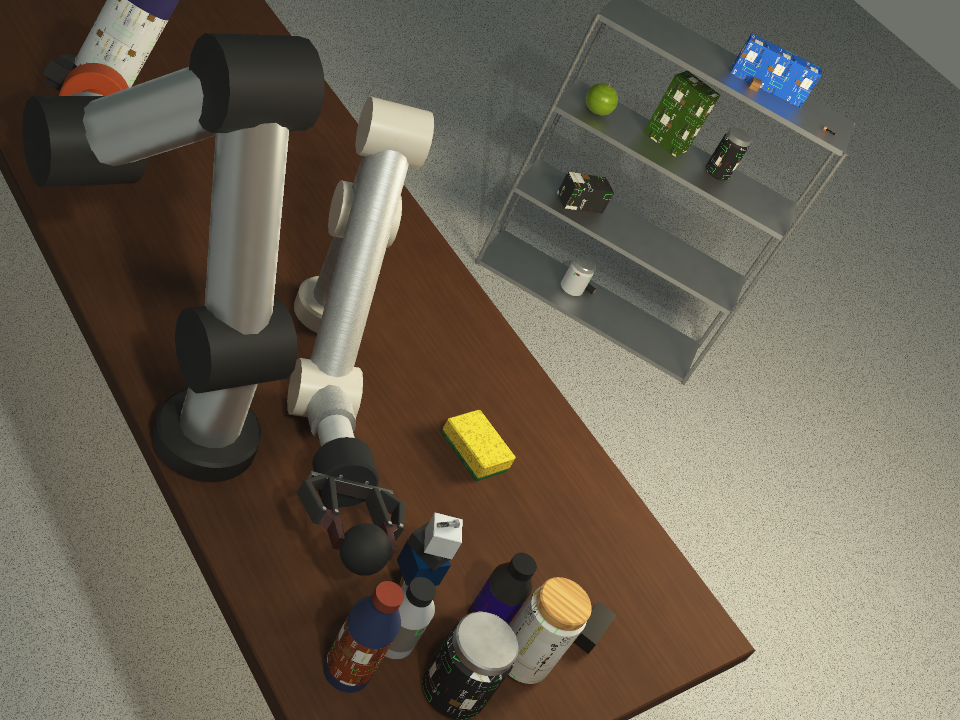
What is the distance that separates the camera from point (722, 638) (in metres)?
1.481

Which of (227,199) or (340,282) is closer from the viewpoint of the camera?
(227,199)

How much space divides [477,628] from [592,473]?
17.42 inches

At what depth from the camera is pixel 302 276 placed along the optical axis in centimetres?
167.3

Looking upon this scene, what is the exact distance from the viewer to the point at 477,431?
1537 mm

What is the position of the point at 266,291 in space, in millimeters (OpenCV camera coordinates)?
(-231, -74, 1234)

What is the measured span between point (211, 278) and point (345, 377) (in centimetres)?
27.2

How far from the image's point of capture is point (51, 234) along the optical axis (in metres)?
1.544

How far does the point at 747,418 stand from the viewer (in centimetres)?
295.5

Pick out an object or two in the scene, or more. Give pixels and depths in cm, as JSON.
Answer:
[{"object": "jar", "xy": [548, 628], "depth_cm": 124.6}]

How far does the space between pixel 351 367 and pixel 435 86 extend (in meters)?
2.275

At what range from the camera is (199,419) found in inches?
51.85

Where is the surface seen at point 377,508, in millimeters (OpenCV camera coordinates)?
(-118, 171, 1314)

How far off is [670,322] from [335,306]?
1.841 m

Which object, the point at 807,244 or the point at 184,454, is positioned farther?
the point at 807,244

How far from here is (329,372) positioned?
1433 millimetres

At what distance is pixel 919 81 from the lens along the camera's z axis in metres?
5.200

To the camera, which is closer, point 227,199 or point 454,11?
point 227,199
